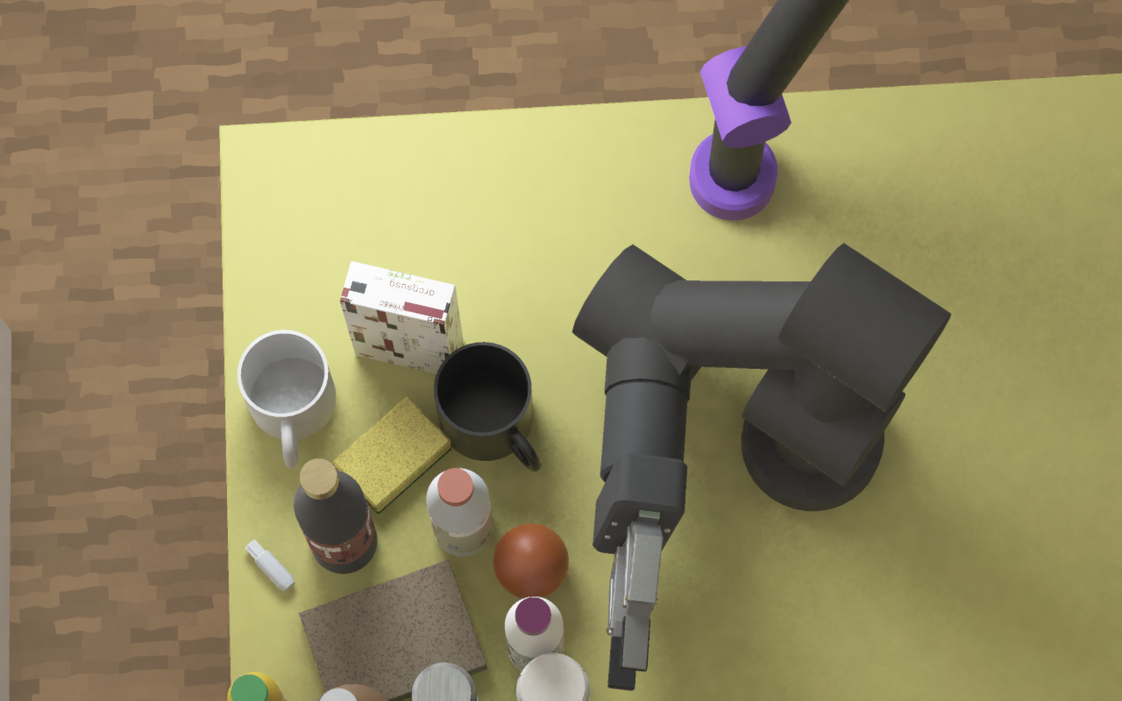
Does the bottle @ (334, 518) fall at a range of less than 4 meters from the camera? (Y/N)
Y.
Which is more close to camera, pixel (219, 396) or the mug @ (486, 403)?
The mug @ (486, 403), it seems.
I need the actual distance from pixel (593, 525) to the mug @ (486, 403), not the on-screen one. In m, please.
0.15 meters
Taking depth into account, what's the distance between the bottle @ (334, 518) and the plug @ (271, 566)? In m, please.
It's about 0.17 meters.
